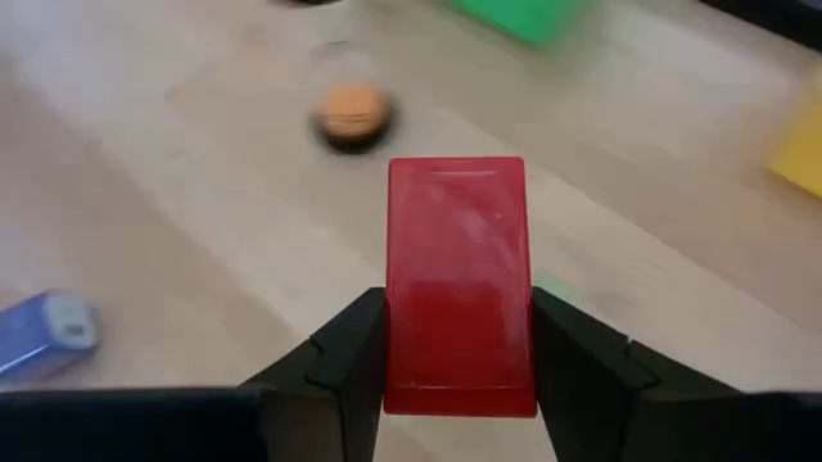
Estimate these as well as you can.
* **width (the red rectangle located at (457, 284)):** 33 millimetres
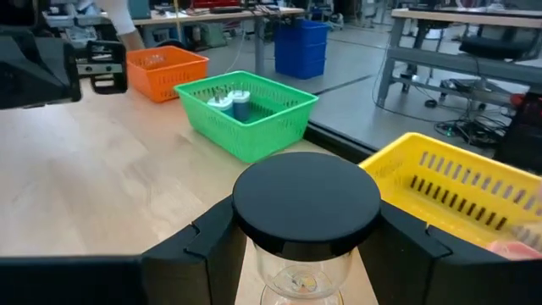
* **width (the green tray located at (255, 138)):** 167 millimetres
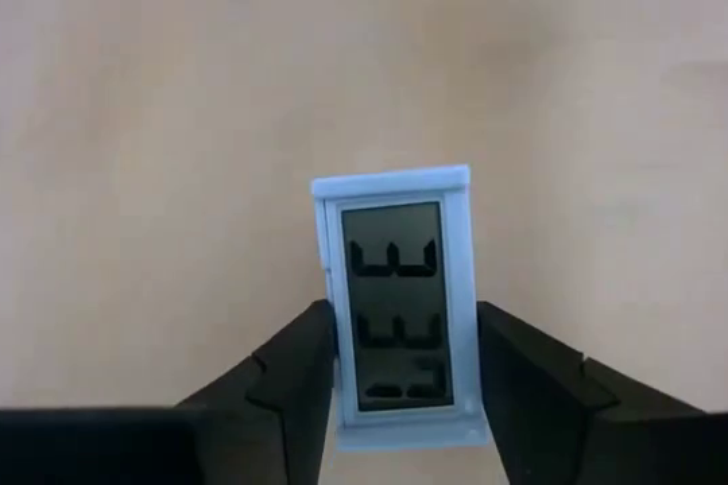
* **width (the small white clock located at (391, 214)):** 31 millimetres
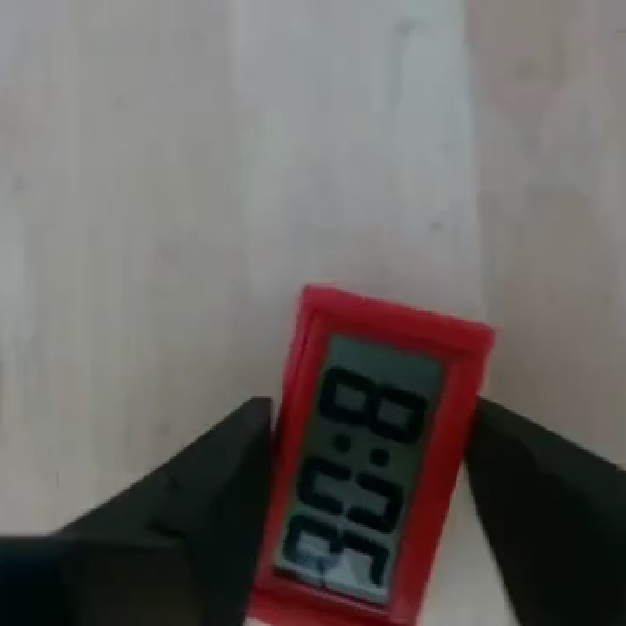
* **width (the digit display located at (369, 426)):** 20 millimetres
